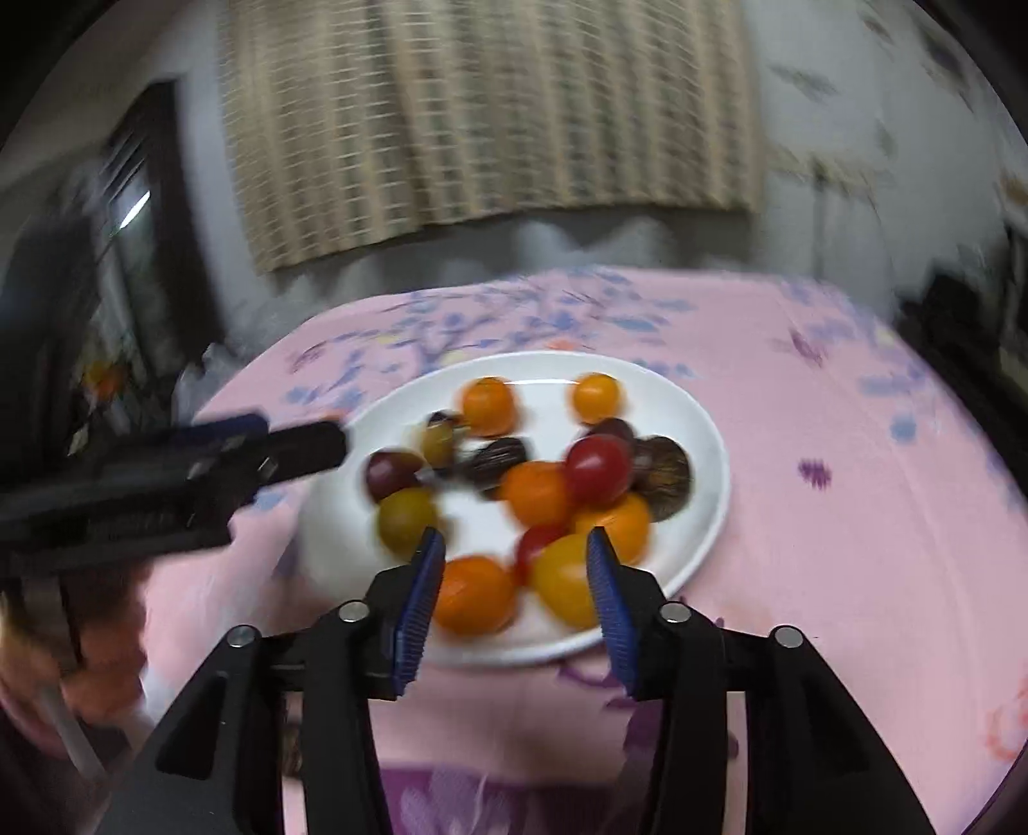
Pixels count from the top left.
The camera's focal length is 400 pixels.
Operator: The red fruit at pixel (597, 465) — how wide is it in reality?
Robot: Approx. 30 mm
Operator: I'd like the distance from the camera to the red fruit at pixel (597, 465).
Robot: Approx. 165 mm
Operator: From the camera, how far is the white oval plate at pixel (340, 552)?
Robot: Approx. 201 mm
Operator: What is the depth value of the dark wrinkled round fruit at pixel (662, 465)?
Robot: Approx. 189 mm
